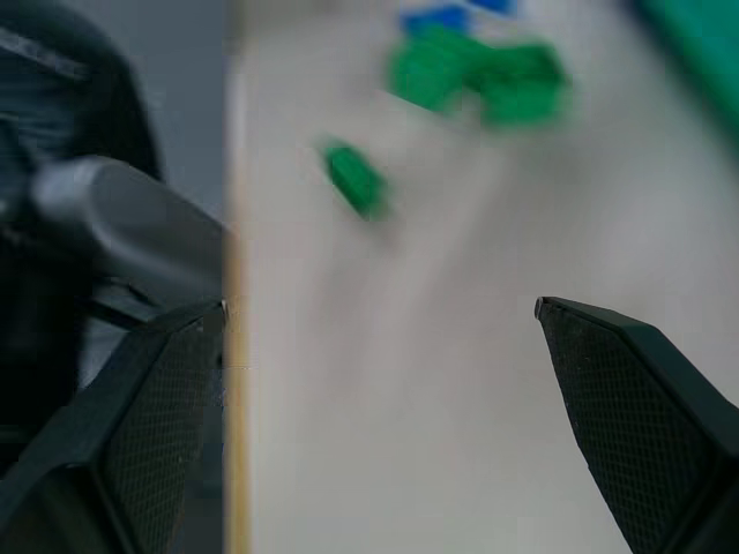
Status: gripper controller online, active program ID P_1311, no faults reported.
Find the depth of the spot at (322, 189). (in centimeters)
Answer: around 18.9 centimetres
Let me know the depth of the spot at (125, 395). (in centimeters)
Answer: around 6.2 centimetres
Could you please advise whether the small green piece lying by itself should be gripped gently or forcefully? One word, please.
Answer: Gently
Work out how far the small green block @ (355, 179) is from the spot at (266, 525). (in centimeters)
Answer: around 12.5 centimetres
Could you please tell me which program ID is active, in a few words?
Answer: P_1311
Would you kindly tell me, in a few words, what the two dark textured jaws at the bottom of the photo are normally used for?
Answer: Gripping objects
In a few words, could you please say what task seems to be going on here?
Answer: Picking up small coloured items
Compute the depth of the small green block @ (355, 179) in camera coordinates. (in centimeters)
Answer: around 18.3 centimetres
